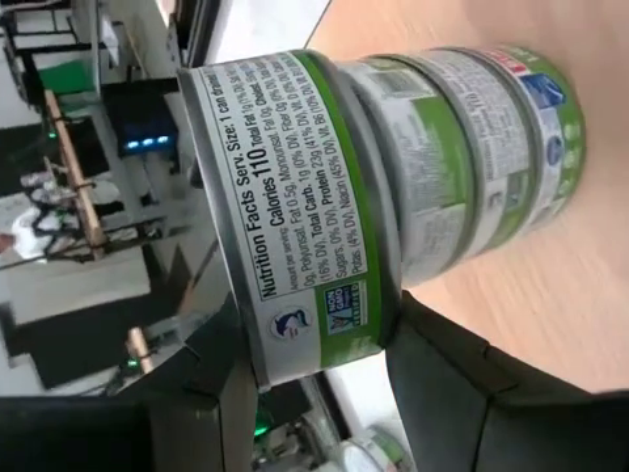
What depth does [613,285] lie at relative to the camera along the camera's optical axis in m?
0.17

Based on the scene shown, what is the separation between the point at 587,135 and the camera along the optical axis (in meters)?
0.16

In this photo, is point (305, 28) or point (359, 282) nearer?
point (359, 282)

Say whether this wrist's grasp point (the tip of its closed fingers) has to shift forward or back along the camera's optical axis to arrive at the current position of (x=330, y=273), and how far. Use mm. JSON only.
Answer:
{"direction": "back", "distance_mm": 23}

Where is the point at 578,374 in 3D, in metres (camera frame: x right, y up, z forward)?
(0.113, -0.060, 0.190)

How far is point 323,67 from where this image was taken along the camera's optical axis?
0.322 ft

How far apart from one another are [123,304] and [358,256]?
15.377ft

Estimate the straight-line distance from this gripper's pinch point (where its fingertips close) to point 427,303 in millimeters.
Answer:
158

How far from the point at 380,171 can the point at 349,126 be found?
0.01m

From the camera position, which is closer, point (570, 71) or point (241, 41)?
point (570, 71)

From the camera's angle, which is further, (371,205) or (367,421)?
(367,421)

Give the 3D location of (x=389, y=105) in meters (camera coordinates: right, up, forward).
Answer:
(0.020, 0.034, 0.114)

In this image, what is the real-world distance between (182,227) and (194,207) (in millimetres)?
516

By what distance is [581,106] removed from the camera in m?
0.15

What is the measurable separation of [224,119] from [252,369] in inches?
2.02

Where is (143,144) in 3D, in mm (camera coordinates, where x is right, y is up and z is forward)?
(-1506, 802, 3624)

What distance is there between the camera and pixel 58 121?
3.63 meters

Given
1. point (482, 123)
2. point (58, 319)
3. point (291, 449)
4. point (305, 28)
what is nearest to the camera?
point (482, 123)

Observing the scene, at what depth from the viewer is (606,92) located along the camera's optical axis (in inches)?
5.81

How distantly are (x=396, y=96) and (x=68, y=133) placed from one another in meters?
4.31

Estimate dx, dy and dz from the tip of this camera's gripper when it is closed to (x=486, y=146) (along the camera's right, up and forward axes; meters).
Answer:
(0.047, 0.046, 0.013)

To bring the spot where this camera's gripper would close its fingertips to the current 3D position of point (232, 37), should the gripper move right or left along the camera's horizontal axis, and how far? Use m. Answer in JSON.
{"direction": "left", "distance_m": 0.089}

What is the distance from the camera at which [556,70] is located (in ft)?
0.51

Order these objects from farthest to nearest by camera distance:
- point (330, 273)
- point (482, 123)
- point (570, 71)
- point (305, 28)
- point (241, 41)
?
point (241, 41) → point (305, 28) → point (570, 71) → point (482, 123) → point (330, 273)

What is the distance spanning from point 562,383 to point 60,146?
14.173 feet

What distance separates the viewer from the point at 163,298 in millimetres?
4468

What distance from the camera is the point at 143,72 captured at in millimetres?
4023
